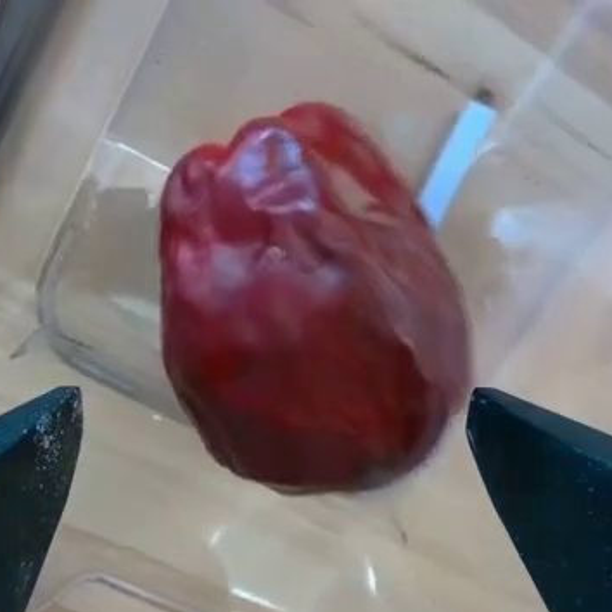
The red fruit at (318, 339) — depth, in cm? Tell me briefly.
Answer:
The camera sees the red fruit at (318, 339) at a depth of 11.1 centimetres.
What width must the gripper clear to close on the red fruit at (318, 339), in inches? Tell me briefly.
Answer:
The physical width of the red fruit at (318, 339) comes out to 2.7 inches.
